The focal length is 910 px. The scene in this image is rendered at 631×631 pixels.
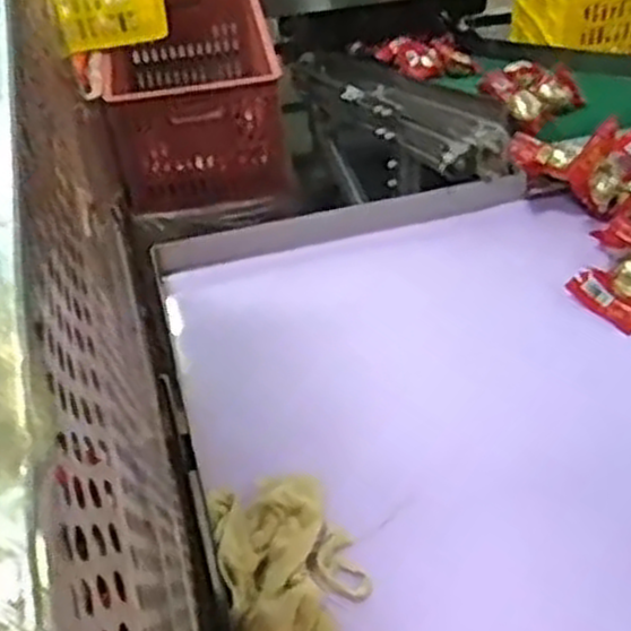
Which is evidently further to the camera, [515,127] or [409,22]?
[409,22]

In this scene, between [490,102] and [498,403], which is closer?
[498,403]

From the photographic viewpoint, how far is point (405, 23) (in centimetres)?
241.7

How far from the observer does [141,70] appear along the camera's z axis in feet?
7.076

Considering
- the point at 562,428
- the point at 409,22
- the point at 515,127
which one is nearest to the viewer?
the point at 562,428

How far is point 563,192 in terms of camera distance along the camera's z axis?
1221 millimetres

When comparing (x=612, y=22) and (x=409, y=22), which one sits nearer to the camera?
(x=612, y=22)

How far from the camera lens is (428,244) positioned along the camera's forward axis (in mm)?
1147

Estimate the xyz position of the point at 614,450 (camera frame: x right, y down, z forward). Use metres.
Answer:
(0.339, 0.153, 1.024)

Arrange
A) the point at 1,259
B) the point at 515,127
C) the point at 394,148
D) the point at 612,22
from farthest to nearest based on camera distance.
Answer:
the point at 612,22, the point at 394,148, the point at 515,127, the point at 1,259

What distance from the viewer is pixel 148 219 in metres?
1.711

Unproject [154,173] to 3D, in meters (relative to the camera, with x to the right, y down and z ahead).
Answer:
(-0.298, -0.262, 1.679)

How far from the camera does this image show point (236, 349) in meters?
1.123

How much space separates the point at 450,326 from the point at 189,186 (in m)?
0.781

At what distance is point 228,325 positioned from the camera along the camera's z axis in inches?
44.30

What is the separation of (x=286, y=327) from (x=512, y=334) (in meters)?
0.275

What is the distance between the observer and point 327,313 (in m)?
1.124

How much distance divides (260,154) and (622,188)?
2.406 feet

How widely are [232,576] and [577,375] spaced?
18.99 inches

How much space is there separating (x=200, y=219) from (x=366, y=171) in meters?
0.610

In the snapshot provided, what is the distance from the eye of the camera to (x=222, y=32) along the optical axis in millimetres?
2055

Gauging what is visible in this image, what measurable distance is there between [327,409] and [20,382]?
87.0cm

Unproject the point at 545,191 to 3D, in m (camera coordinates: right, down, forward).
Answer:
(0.310, -0.167, 1.225)
